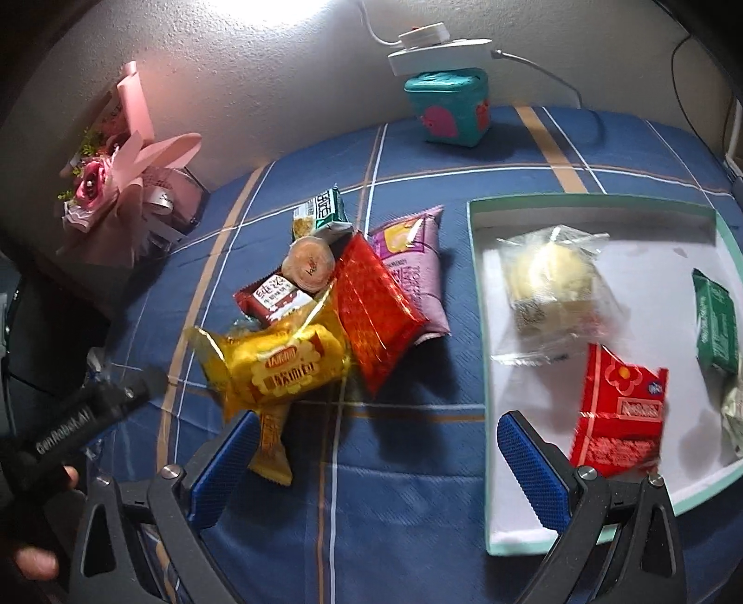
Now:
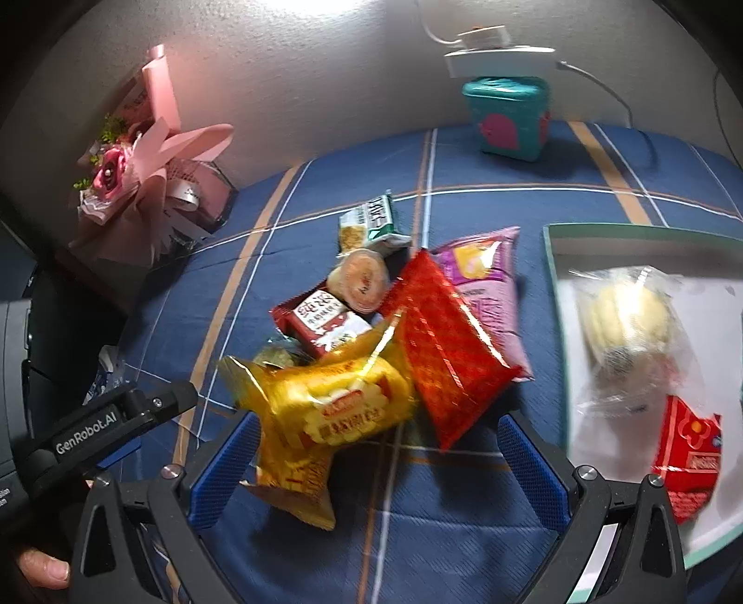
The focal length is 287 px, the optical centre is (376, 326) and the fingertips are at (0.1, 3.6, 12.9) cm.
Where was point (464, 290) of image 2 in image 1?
[388, 262]
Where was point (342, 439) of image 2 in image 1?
[285, 391]
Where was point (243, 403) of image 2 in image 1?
[206, 364]
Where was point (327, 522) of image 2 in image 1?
[285, 477]
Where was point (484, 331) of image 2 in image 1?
[400, 293]
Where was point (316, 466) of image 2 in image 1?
[270, 421]
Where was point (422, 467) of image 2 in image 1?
[362, 421]
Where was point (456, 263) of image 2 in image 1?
[384, 240]
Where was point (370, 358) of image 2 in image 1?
[305, 321]
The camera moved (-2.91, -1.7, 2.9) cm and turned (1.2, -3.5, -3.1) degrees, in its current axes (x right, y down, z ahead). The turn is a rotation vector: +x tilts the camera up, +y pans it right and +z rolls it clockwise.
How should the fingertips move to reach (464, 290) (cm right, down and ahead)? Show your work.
Same point in image 1: (388, 262)
Lens distortion: small
Corrected for the turn = (388, 262) rotated by (-1.2, 3.5, 3.1) degrees = (409, 269)
Shift in x = 409 - 464 = -55 px
Pixels from centre = 409 - 376 = 33 px
Depth = (focal length * move right - pixels from centre * move ahead) / shift = (287 * (-2.91) - 33 * 2.9) / (-55) = (-835.17 - 95.7) / (-55) = -930.87 / (-55) = 16.9 cm
Right of the camera ≈ 5.4 cm
Down from the camera ≈ -2.2 cm
Offset = (right, down, depth) - fingertips = (5.4, -2.2, 16.9) - (0.1, 3.6, 12.9) = (5.3, -5.8, 4.0) cm
Would the fingertips close on that exact spot? no
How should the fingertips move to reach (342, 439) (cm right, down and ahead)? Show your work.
Same point in image 1: (285, 391)
Lens distortion: small
Corrected for the turn = (285, 391) rotated by (-1.2, 3.5, 3.1) degrees = (300, 392)
Shift in y = 392 - 439 = -47 px
Pixels from centre = 392 - 326 = 66 px
Depth = (focal length * move down - pixels from centre * move ahead) / shift = (287 * (-1.7) - 66 * 2.9) / (-47) = (-487.9 - 191.4) / (-47) = -679.3 / (-47) = 14.5 cm
Right of the camera ≈ -1.8 cm
Down from the camera ≈ 6.0 cm
Offset = (right, down, depth) - fingertips = (-1.8, 6.0, 14.5) - (0.1, 3.6, 12.9) = (-1.9, 2.4, 1.6) cm
Would the fingertips close on that exact spot? no
